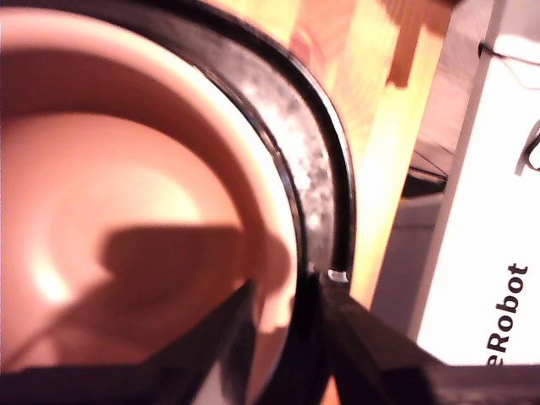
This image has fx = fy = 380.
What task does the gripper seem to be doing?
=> It seems to be gripping or reaching for the rim of a round container.
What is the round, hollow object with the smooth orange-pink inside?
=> A bowl
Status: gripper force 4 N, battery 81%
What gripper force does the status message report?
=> 4 N
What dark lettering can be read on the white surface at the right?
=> eRobot
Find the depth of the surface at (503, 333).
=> ~336 millimeters
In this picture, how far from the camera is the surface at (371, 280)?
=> ~319 millimeters
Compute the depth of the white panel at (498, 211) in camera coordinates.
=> ~337 millimeters
